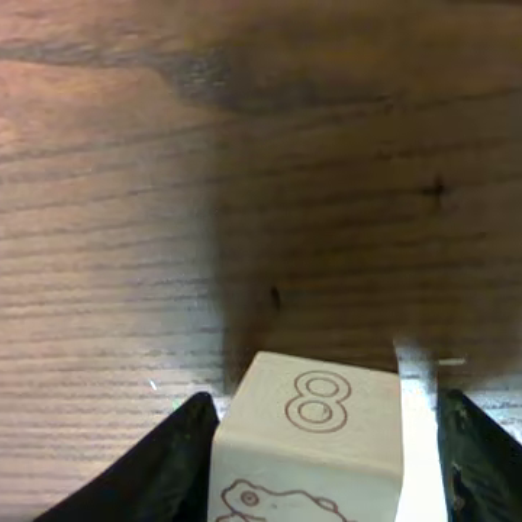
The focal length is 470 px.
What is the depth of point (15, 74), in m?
0.090
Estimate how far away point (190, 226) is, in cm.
9.4
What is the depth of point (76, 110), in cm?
9.0
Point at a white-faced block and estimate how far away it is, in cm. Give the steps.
Pixel: (305, 456)
Endpoints: (215, 437), (400, 437)
Apparent size = 400 - 215 = 185 px
Actual size ≈ 2.8 cm
Depth = focal length × actual size / apparent size = 470 × 2.8 / 185 = 7.1 cm
